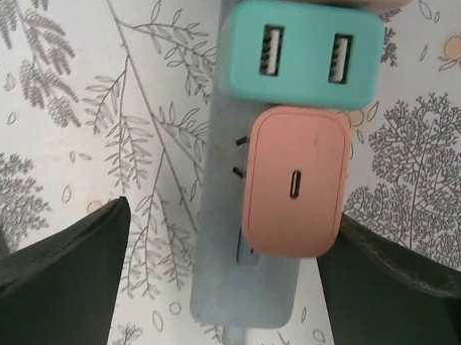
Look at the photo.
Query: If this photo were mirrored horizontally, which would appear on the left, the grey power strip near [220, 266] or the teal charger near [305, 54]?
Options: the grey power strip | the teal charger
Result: the teal charger
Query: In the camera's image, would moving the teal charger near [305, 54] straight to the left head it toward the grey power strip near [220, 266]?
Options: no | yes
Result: yes
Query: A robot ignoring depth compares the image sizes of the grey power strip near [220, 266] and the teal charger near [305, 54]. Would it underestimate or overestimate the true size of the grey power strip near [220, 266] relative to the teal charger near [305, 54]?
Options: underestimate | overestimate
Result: underestimate
